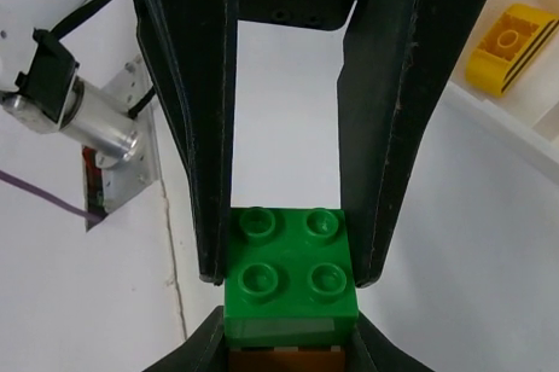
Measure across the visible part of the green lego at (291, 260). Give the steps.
Physical span ≈ 3.4 cm
Endpoints: (291, 209), (291, 346)
Apparent span = 346 - 209 = 137 px
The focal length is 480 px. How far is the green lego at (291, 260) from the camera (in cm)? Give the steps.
Distance = focal length × physical span / apparent span = 480 × 3.4 / 137 = 11.9 cm
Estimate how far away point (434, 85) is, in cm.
9.5
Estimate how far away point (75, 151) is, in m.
0.634
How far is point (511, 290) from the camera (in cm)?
29.6
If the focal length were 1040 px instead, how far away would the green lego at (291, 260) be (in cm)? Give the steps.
Distance = focal length × physical span / apparent span = 1040 × 3.4 / 137 = 25.8 cm
